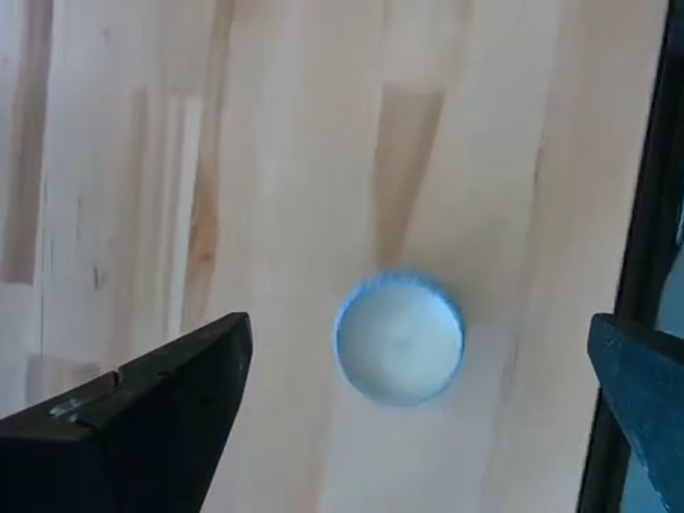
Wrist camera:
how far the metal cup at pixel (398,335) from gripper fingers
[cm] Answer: 10.9
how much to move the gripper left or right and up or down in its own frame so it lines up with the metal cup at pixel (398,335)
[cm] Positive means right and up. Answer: (-0.1, -5.2)
